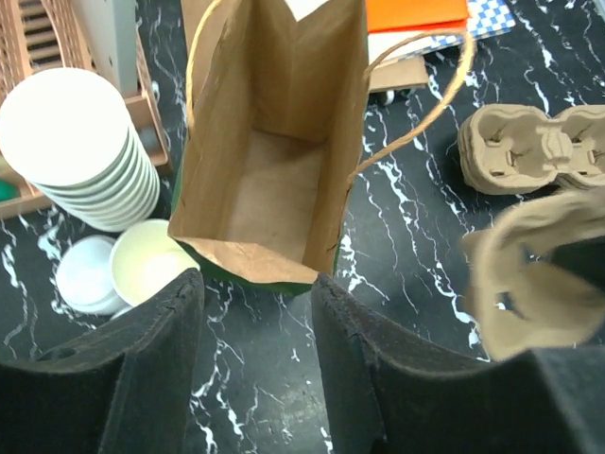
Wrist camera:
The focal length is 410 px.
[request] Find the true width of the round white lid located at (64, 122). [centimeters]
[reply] About 8.8 cm.
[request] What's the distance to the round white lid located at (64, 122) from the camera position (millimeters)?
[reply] Looks like 280 mm.
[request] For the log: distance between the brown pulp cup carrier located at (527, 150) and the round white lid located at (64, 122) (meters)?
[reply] That's roughly 0.519 m.
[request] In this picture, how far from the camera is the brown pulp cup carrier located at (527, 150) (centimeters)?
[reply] Depth: 50.5 cm.
